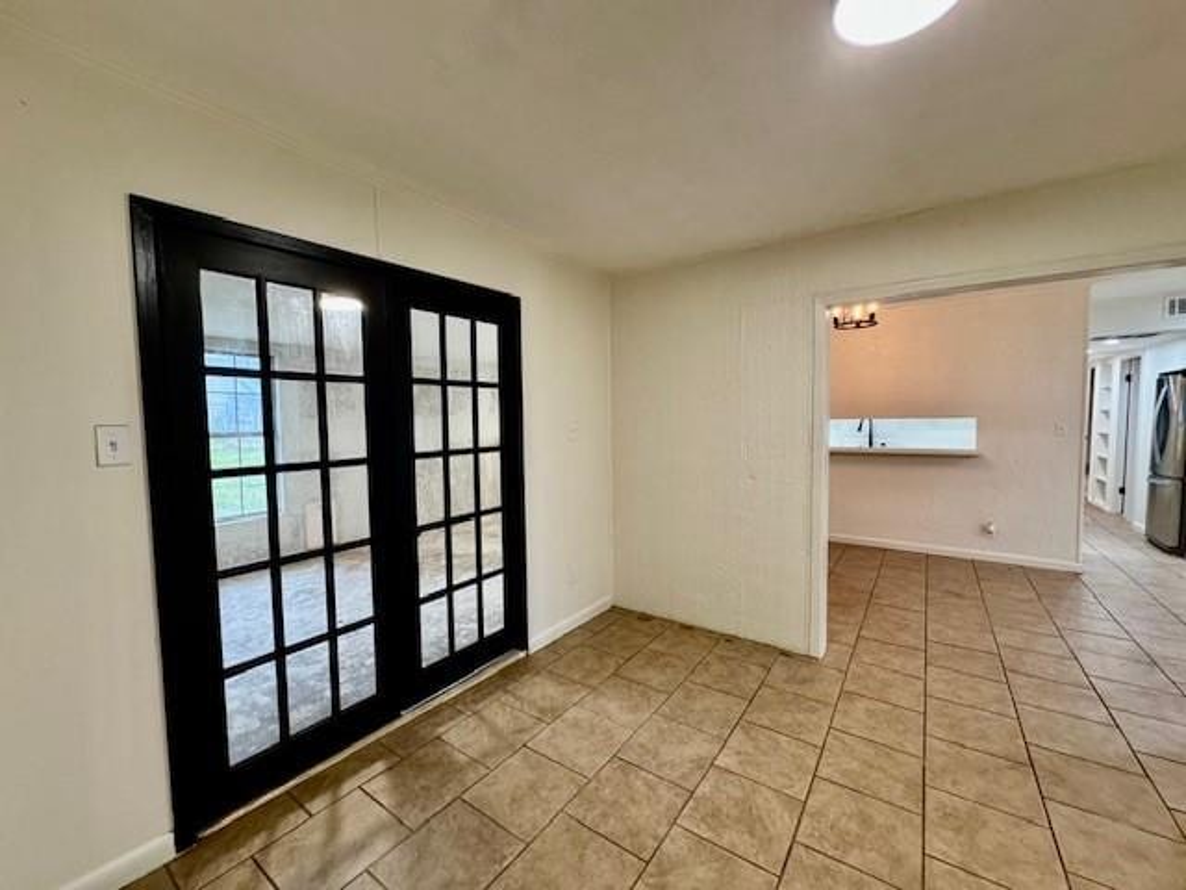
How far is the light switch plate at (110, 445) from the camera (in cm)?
150.8
